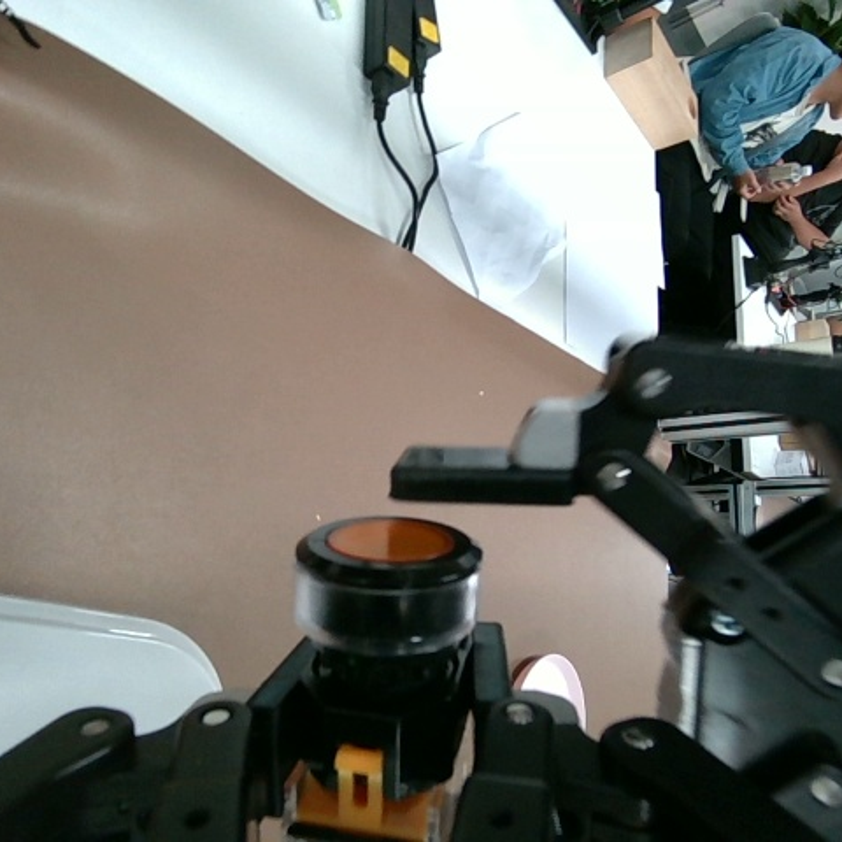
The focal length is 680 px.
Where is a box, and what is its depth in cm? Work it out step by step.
Position in the image: (644, 74)
Opposite edges: (621, 102), (682, 68)
Size in the image = sqrt((682 - 621)^2 + (102 - 68)^2) = 70 px
True size: about 13.4 cm
Distance = focal length * true size / size in the image = 680 * 13.4 / 70 = 130.2 cm
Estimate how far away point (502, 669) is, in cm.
13.8
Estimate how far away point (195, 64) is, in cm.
53.2
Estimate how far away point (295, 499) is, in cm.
56.7
